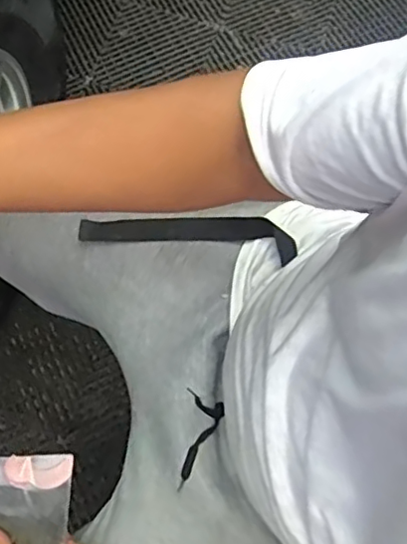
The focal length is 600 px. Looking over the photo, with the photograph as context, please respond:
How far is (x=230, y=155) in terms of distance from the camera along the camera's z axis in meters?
0.387

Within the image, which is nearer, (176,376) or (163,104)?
(163,104)

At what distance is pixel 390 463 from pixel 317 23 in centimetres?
101.7

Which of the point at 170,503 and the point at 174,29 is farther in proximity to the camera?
the point at 174,29

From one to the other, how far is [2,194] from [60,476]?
0.938ft

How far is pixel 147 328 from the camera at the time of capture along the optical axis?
25.26 inches

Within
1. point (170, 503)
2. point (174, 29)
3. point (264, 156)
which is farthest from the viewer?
point (174, 29)

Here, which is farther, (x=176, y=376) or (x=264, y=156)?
(x=176, y=376)

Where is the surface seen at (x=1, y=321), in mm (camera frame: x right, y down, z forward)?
(-328, 77, 969)

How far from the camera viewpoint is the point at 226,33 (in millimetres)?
1156

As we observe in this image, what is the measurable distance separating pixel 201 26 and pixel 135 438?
848 mm

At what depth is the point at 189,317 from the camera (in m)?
0.635

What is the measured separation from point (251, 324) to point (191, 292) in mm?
119

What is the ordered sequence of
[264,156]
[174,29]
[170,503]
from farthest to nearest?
[174,29], [170,503], [264,156]

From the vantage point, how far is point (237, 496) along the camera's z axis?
23.10 inches

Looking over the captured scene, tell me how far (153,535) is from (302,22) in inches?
37.88

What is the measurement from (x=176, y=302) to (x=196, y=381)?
0.082 m

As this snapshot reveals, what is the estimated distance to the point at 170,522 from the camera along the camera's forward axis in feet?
1.904

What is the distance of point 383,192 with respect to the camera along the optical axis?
329 millimetres

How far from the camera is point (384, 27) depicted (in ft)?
3.772

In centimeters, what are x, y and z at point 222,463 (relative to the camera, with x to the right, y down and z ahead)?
(1.5, 17.5, 59.9)

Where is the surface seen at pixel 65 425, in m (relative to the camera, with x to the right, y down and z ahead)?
(-0.211, 0.227, 0.933)

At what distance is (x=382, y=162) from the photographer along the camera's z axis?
308 millimetres
